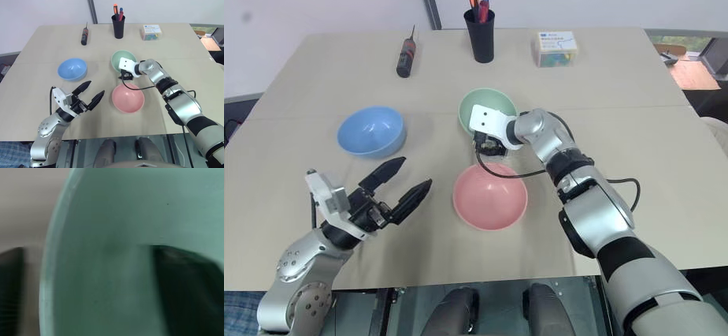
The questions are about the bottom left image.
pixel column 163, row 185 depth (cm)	10.7
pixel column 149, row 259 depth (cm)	11.2
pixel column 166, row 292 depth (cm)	8.8
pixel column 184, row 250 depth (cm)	9.2
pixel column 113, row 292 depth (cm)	10.3
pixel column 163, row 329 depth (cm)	10.8
